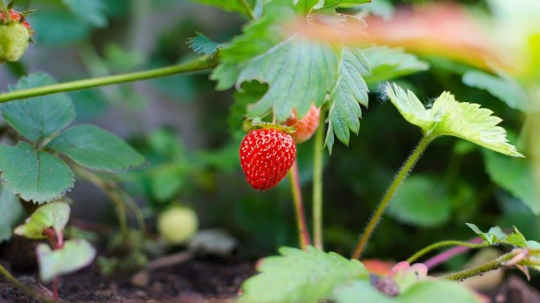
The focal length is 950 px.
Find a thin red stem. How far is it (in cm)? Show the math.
Location: (298, 207)
Edges: (294, 161), (305, 248)
Apparent size = sqrt((305 - 294)^2 + (248 - 161)^2) = 88 px
Actual size ≈ 3.5 cm
Distance from the camera = focal length * actual size / apparent size = 950 * 3.5 / 88 = 37.8 cm
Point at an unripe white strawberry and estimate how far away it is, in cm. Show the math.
Location: (177, 224)
Edges: (157, 229), (198, 219)
Apparent size = sqrt((198 - 157)^2 + (229 - 219)^2) = 42 px
Actual size ≈ 2.1 cm
Distance from the camera = focal length * actual size / apparent size = 950 * 2.1 / 42 = 47.5 cm
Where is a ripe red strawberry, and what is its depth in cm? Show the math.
Location: (267, 157)
Edges: (254, 188), (277, 130)
Apparent size = sqrt((277 - 254)^2 + (188 - 130)^2) = 62 px
Actual size ≈ 2.2 cm
Distance from the camera = focal length * actual size / apparent size = 950 * 2.2 / 62 = 33.7 cm
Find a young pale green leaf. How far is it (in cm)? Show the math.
Location: (453, 120)
Edges: (387, 93), (522, 155)
Apparent size = sqrt((522 - 387)^2 + (155 - 93)^2) = 149 px
Actual size ≈ 4.9 cm
Distance from the camera = focal length * actual size / apparent size = 950 * 4.9 / 149 = 31.2 cm
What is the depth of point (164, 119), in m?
0.61
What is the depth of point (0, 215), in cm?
35.7
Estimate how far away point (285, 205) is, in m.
0.52
